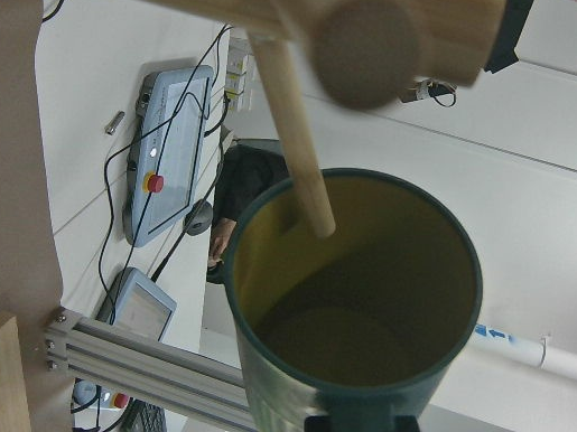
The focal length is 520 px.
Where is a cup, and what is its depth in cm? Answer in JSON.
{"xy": [354, 320], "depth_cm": 20.9}
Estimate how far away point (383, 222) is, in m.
0.180
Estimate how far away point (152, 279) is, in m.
1.031
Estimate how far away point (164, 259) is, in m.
1.064
